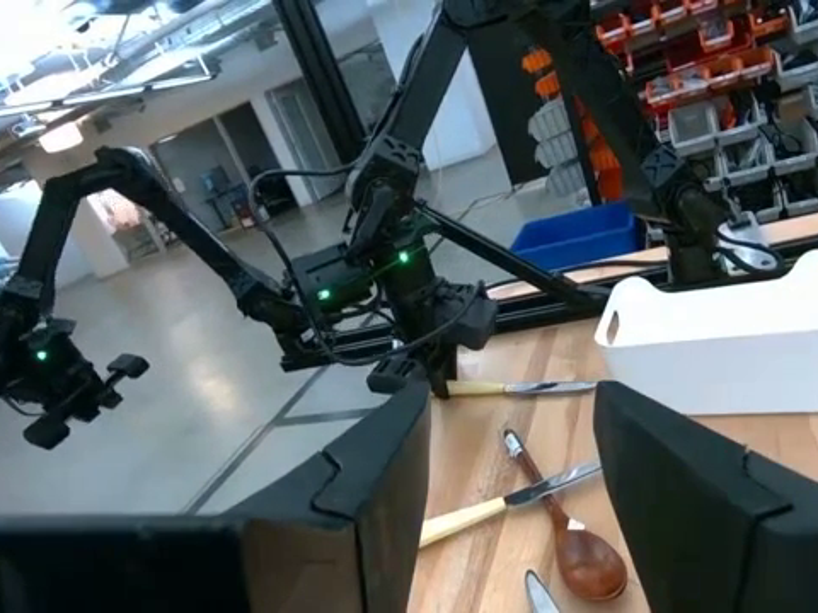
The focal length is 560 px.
> In which direction, right or left, would the white bin at (x=733, y=349) travel across the frame if it were taken away from the middle? Answer in JSON.
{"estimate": "right"}
> Would turning the camera to the right make the white bin at (x=733, y=349) drift toward the edge of the frame? Answer in JSON.
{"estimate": "no"}
